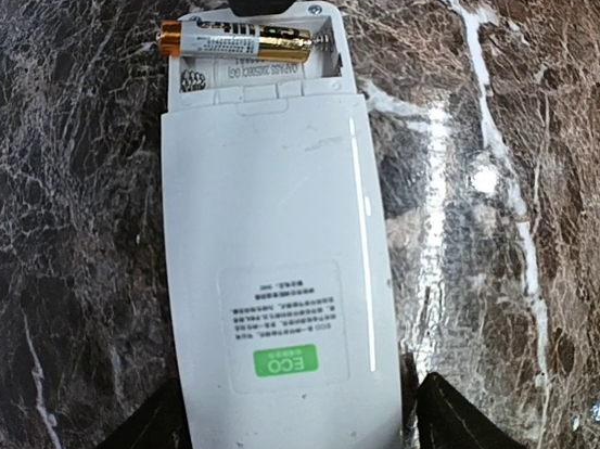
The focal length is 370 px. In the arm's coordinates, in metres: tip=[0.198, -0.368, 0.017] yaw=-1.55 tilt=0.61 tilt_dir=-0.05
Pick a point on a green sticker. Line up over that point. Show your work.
Green sticker: at (289, 360)
Going straight down, the gripper lands at: (304, 397)
Gap right in the image: about -0.004 m
Gap up in the image: about 0.014 m
Image right, in the arm's axes = (cos(yaw), sin(yaw)) = (cos(-1.55), sin(-1.55)) = (0.021, -1.000)
Image up, in the arm's axes = (-sin(yaw), cos(yaw)) = (1.000, 0.021)
Move = gap right * image right + gap up * image up = -0.004 * (0.021, -1.000) + 0.014 * (1.000, 0.021) = (0.014, 0.004) m
Target = tip + move = (0.198, -0.368) + (0.014, 0.004) = (0.212, -0.364) m
Distance to move = sqrt(0.014^2 + 0.004^2) = 0.015 m
Lined up before the move (within 0.02 m)? 0.015 < 0.02, so yes
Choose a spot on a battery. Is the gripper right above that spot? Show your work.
Battery: at (198, 38)
Going straight down, the gripper lands at: (304, 397)
Gap right in the image: about -0.027 m
Gap up in the image: about 0.095 m
Image right, in the arm's axes = (cos(yaw), sin(yaw)) = (cos(-1.55), sin(-1.55)) = (0.021, -1.000)
Image up, in the arm's axes = (-sin(yaw), cos(yaw)) = (1.000, 0.021)
Move = gap right * image right + gap up * image up = -0.027 * (0.021, -1.000) + 0.095 * (1.000, 0.021) = (0.094, 0.029) m
Target = tip + move = (0.198, -0.368) + (0.094, 0.029) = (0.292, -0.339) m
Distance to move = sqrt(0.094^2 + 0.029^2) = 0.098 m
Lined up (within 0.02 m)? 0.098 >= 0.02, so no
